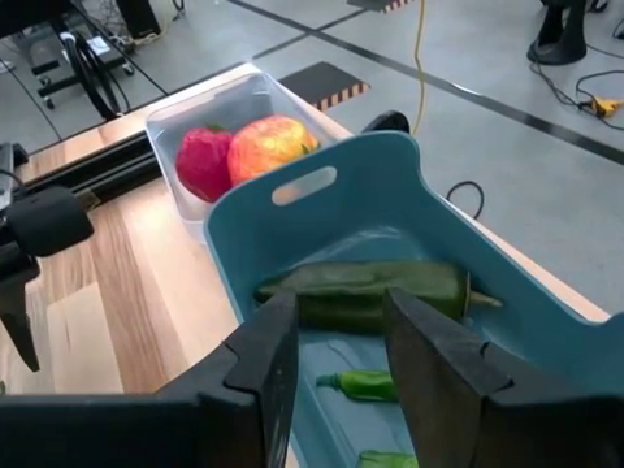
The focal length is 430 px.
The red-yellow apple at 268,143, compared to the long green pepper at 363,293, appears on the left side in the image.
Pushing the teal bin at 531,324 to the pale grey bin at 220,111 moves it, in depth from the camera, farther
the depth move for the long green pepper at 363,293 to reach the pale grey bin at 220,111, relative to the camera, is farther
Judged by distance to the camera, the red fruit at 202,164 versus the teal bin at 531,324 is farther.
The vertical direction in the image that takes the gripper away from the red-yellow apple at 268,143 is down.
